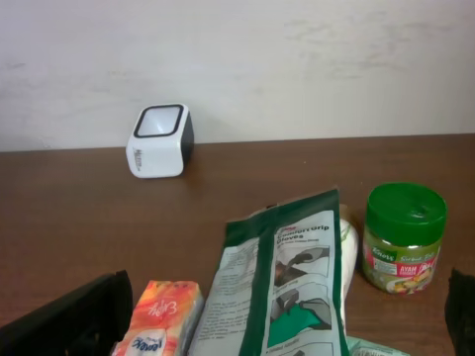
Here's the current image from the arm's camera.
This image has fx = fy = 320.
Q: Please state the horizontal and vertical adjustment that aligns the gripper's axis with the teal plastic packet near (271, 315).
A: 0.008 m left / 0.123 m down
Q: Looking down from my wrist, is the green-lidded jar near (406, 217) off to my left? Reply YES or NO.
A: NO
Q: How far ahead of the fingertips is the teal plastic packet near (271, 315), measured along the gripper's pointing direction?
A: 0.103 m
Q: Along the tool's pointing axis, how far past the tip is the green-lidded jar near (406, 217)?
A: 0.154 m
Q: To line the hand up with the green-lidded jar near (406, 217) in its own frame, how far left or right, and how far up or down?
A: 0.101 m right / 0.067 m down
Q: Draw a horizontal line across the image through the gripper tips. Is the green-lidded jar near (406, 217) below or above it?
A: above
